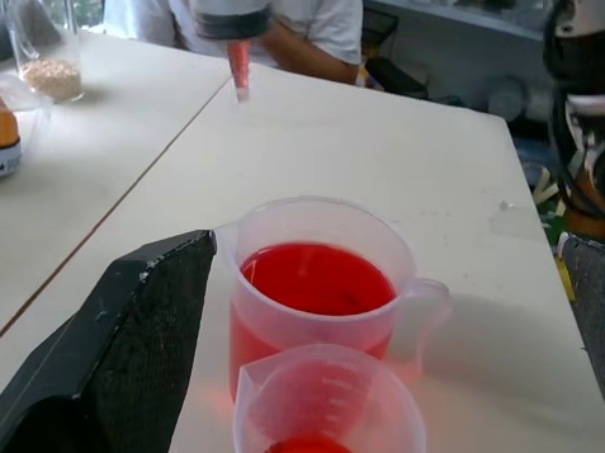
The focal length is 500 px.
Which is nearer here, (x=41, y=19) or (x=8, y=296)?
(x=8, y=296)

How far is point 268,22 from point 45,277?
0.227m

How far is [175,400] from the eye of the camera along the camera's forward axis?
80mm

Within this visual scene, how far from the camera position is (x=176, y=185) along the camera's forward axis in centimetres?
45.3

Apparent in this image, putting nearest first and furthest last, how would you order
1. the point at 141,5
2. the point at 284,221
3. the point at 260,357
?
the point at 260,357, the point at 284,221, the point at 141,5

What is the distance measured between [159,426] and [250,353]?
175 mm

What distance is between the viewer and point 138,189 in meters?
0.442

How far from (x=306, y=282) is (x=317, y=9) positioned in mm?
802

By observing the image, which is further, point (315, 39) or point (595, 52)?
point (315, 39)

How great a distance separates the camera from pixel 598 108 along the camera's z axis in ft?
0.893

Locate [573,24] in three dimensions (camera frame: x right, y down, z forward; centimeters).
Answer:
(14.6, -10.9, 25.3)

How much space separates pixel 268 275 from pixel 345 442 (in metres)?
0.096

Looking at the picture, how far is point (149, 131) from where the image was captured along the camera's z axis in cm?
52.3

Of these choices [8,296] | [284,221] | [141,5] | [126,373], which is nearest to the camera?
[126,373]

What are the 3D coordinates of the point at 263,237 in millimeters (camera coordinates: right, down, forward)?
(-21, 6, 281)

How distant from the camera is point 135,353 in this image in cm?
6.9

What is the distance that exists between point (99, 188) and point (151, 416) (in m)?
0.397

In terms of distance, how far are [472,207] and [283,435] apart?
1.069 feet

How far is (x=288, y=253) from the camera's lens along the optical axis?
0.292m

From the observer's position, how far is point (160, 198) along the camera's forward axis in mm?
436

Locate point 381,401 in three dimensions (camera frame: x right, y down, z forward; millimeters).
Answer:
(36, 79, 226)

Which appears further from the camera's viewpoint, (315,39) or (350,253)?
(315,39)

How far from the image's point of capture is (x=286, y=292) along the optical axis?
288 millimetres
